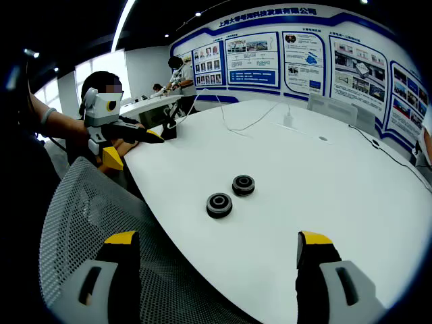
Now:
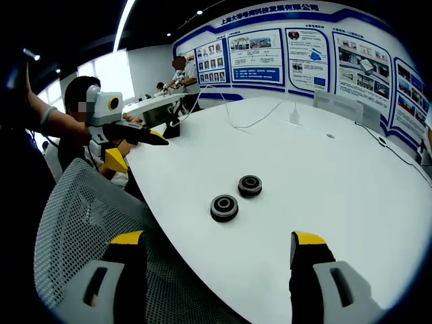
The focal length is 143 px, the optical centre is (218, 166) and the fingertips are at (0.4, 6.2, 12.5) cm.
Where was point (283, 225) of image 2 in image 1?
[279, 223]
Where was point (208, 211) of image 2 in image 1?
[204, 208]
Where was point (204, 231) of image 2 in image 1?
[201, 228]
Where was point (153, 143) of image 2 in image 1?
[150, 141]
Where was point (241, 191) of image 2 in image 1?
[235, 190]
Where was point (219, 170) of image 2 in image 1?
[214, 170]
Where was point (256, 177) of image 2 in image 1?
[249, 177]
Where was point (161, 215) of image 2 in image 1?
[160, 213]
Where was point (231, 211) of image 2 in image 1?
[226, 208]
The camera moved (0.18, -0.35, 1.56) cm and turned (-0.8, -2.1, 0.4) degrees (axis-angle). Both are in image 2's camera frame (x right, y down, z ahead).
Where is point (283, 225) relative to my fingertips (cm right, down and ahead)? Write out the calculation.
Match in image 1: (279, 223)
Lens distortion: too large to triangulate
Estimated depth: about 18.8 cm
Right of the camera: about 9.9 cm
Down from the camera: about 8.8 cm
From the fingertips = (right, down, depth) - fingertips = (9.9, 8.8, 18.8) - (0.4, 6.2, 12.5) = (9.5, 2.6, 6.3) cm
Between the fingers? no
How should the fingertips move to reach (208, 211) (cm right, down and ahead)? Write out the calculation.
Match in image 1: (204, 208)
Lens distortion: small
With the camera's turn undone = (204, 208) rotated by (0.8, 2.1, -0.4) degrees = (210, 206)
Shift in y = 206 - 211 = -5 px, too small to triangulate
Estimated depth: about 22.5 cm
Right of the camera: about -1.7 cm
Down from the camera: about 7.3 cm
From the fingertips = (right, down, depth) - fingertips = (-1.7, 7.3, 22.5) - (0.4, 6.2, 12.5) = (-2.1, 1.1, 10.0) cm
Between the fingers? no
